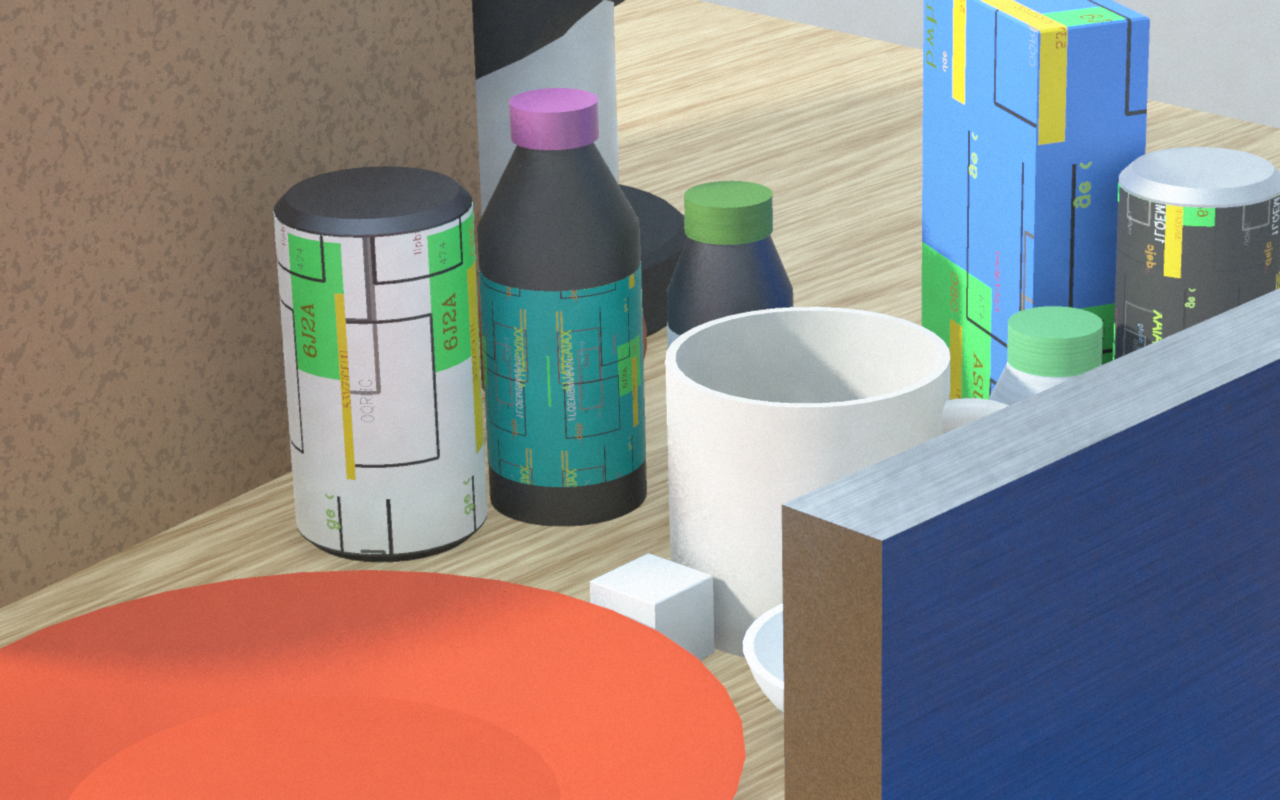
lens-to-bottle at [562, 323] distance (mm) ... 1060
the can at [382, 362] range from camera (mm) ... 1033
distance camera to the surface at [334, 798] (mm) ... 902
